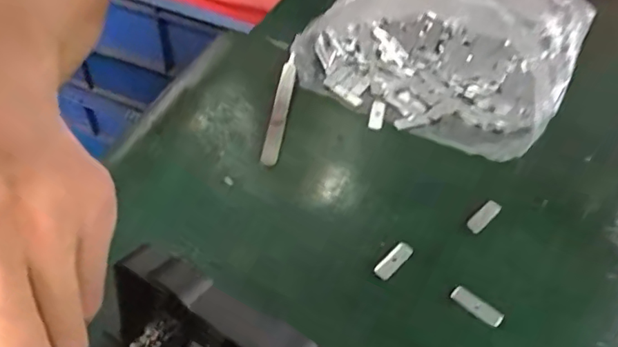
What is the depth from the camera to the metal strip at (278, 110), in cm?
33.7
